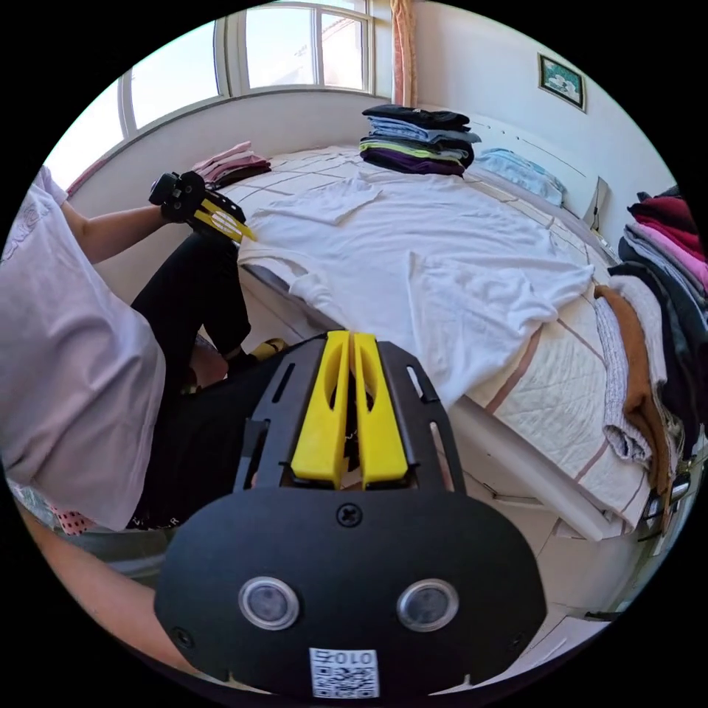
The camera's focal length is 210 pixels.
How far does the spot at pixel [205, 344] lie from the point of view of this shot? 50.3cm
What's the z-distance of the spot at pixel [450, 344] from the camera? 21.1cm
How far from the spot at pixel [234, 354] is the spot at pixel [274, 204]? 45.1cm
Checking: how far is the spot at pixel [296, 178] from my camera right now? 45.6cm
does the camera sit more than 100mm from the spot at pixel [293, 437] no
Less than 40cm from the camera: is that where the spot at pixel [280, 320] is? no
